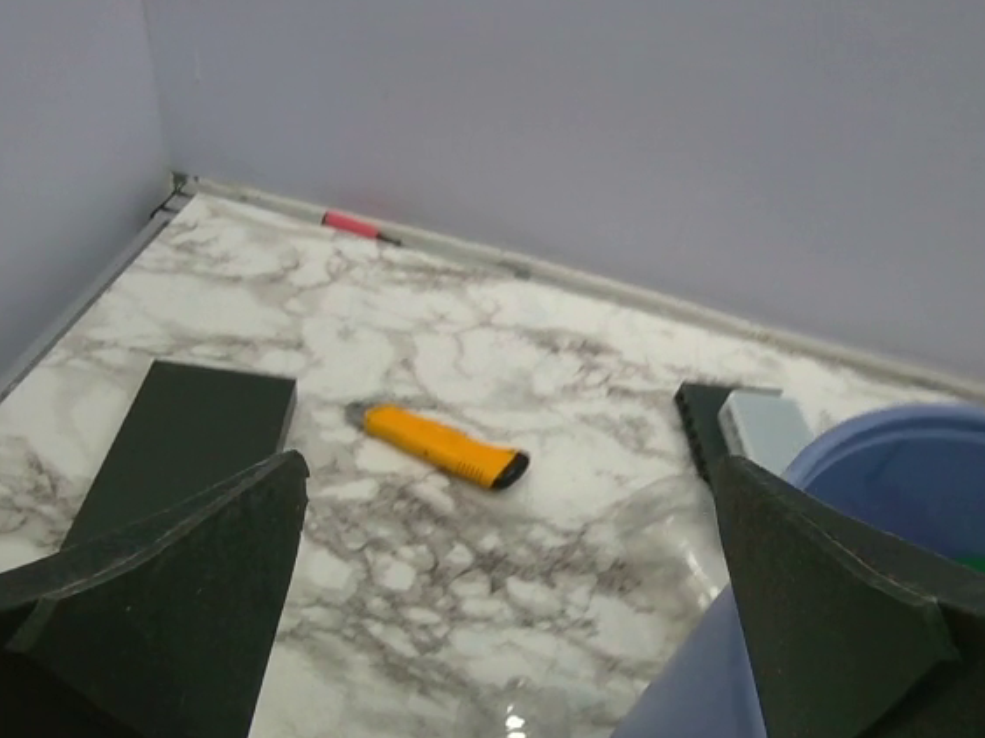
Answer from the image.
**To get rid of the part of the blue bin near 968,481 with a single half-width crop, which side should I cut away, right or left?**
right

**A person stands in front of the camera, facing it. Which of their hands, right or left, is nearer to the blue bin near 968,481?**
left

